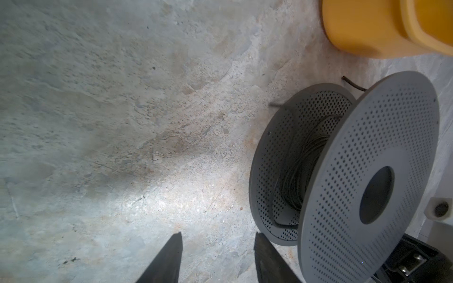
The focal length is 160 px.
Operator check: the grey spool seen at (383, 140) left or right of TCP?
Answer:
right
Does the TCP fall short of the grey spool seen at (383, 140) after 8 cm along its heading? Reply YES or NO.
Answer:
NO
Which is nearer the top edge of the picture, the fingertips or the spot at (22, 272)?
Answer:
the fingertips
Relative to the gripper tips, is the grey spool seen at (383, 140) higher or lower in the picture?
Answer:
higher
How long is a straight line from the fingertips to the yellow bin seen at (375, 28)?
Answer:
19.1 cm
